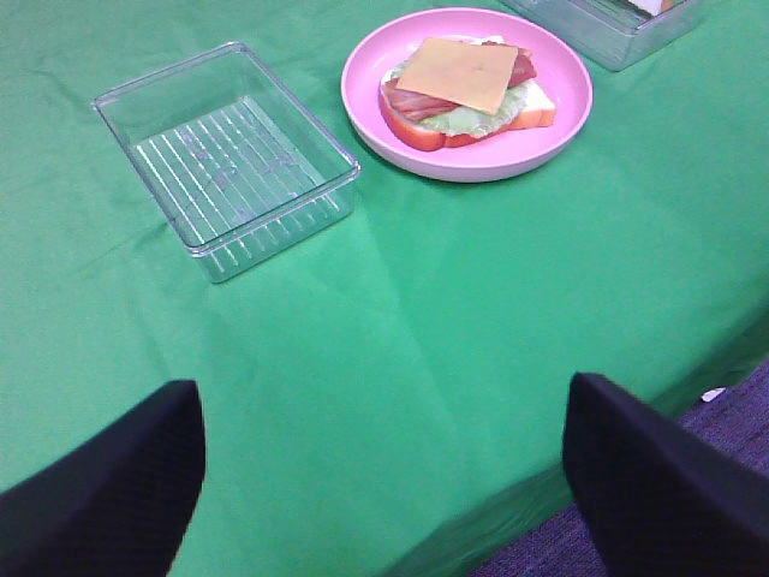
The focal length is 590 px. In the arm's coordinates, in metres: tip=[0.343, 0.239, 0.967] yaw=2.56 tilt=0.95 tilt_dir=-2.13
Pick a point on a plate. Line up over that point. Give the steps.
Plate: pixel (513, 153)
Where the gripper would land: (382, 569)
Error right in the image: about 0.106 m
Error up in the image: about 0.307 m
Image right, in the arm's axes = (cos(yaw), sin(yaw)) = (cos(2.56), sin(2.56)) = (-0.836, 0.549)
Image up, in the arm's axes = (-sin(yaw), cos(yaw)) = (-0.549, -0.836)
Move = error right * image right + error up * image up = 0.106 * (-0.836, 0.549) + 0.307 * (-0.549, -0.836) = (-0.257, -0.198) m
New position = tip + move = (0.343, 0.239) + (-0.257, -0.198) = (0.086, 0.041) m
Distance to move = sqrt((-0.257)^2 + (-0.198)^2) = 0.324 m
Lined up before moving (within 0.02 m)? 0.324 >= 0.02, so no
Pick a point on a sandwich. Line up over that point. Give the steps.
Sandwich: pixel (460, 93)
Where the gripper would land: (382, 569)
Error right in the image: about 0.063 m
Error up in the image: about 0.350 m
Image right, in the arm's axes = (cos(yaw), sin(yaw)) = (cos(2.56), sin(2.56)) = (-0.836, 0.549)
Image up, in the arm's axes = (-sin(yaw), cos(yaw)) = (-0.549, -0.836)
Move = error right * image right + error up * image up = 0.063 * (-0.836, 0.549) + 0.350 * (-0.549, -0.836) = (-0.245, -0.258) m
New position = tip + move = (0.343, 0.239) + (-0.245, -0.258) = (0.098, -0.019) m
Distance to move = sqrt((-0.245)^2 + (-0.258)^2) = 0.356 m
Lined up before moving (within 0.02 m)? 0.356 >= 0.02, so no
